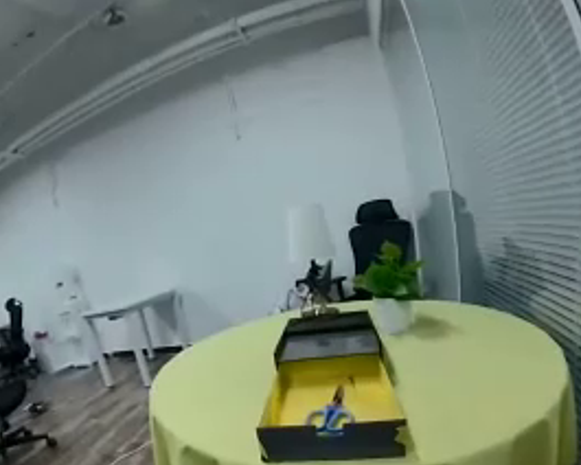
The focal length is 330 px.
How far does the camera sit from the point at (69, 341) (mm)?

3394 millimetres

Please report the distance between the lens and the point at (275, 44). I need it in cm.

311.7 centimetres

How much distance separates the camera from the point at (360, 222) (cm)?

285.5 centimetres

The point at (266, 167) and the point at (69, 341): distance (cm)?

314.3 centimetres

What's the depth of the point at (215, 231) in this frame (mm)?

3201 millimetres

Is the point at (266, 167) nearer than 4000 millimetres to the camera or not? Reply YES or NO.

YES

